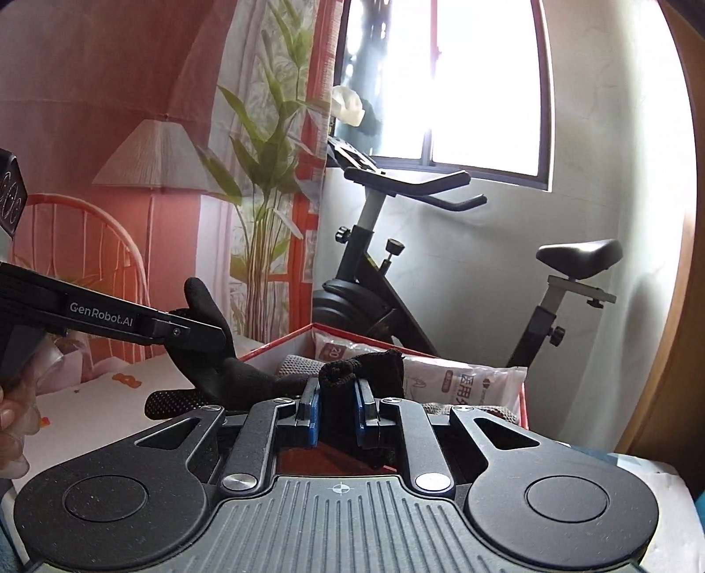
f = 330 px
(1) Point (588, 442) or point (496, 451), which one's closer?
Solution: Point (496, 451)
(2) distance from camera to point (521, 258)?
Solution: 38.4 in
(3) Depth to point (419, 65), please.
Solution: 45.4 in
